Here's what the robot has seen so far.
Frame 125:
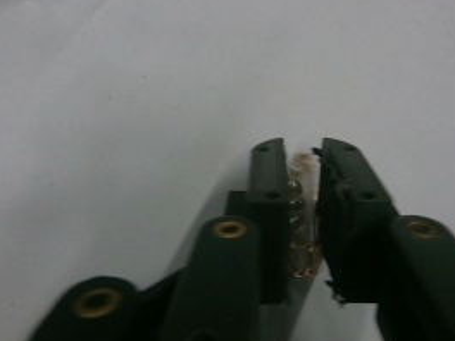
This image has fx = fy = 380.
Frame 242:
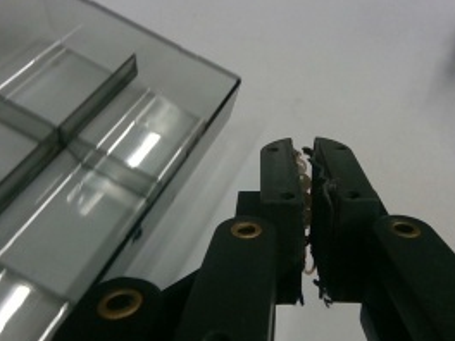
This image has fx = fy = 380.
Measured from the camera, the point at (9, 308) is 16.4 cm away.
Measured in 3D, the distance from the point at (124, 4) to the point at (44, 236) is 16.8 cm.
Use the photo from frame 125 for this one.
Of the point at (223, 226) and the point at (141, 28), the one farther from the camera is the point at (141, 28).
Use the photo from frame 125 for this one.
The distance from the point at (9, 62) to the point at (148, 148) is 5.8 cm.
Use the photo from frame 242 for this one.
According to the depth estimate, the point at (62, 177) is 19.4 cm from the camera.
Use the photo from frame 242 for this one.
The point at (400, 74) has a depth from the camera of 27.8 cm.
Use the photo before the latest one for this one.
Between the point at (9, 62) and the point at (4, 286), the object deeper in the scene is the point at (9, 62).
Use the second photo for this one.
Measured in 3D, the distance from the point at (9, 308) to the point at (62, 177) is 6.1 cm.
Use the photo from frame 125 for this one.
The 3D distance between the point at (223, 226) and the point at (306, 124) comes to 6.6 cm.
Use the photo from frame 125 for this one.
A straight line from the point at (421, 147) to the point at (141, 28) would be 10.8 cm long.
